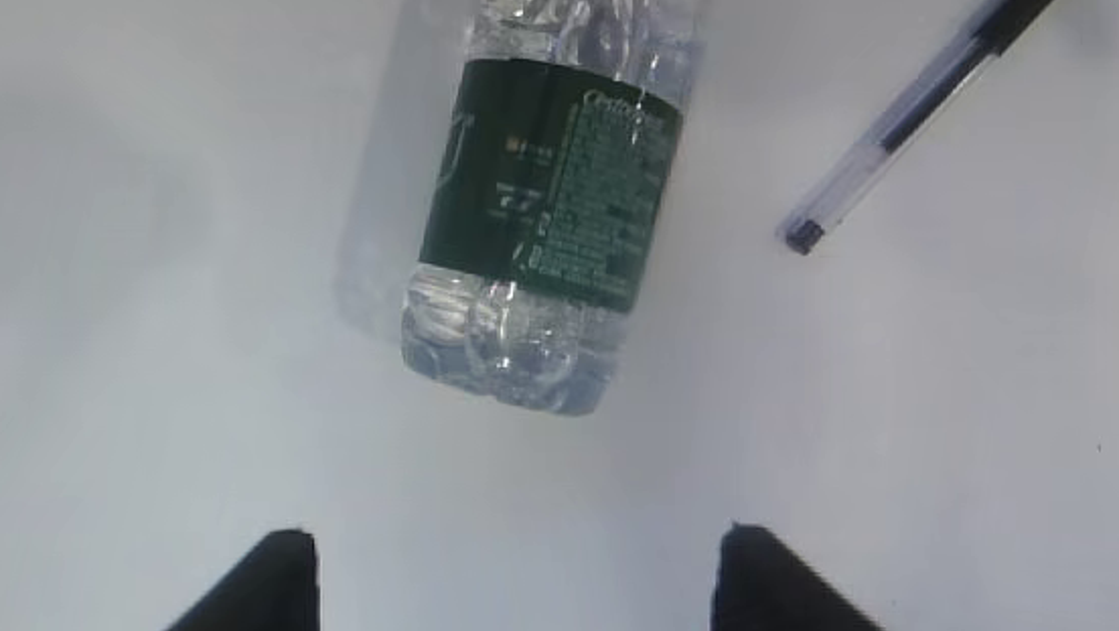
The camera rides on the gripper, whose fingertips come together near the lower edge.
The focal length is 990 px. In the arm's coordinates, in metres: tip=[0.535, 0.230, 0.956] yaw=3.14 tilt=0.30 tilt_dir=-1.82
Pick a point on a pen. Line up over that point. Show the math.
Pen: pixel (953, 76)
Spot straight below the gripper: (463, 398)
Error right in the picture ≈ 0.147 m
Error up in the picture ≈ 0.097 m
Picture right, in the arm's axes = (cos(yaw), sin(yaw)) = (cos(3.14), sin(3.14)) = (-1.000, 0.002)
Picture up, in the arm's axes = (-sin(yaw), cos(yaw)) = (-0.002, -1.000)
Move = error right × picture right + error up × picture up = 0.147 × (-1.000, 0.002) + 0.097 × (-0.002, -1.000) = (-0.147, -0.097) m
New position = tip + move = (0.535, 0.230) + (-0.147, -0.097) = (0.388, 0.133) m
Length of the move = √((-0.147)² + (-0.097)²) = 0.176 m
Lined up to begin with (within 0.02 m)? 0.176 ≥ 0.02, so no
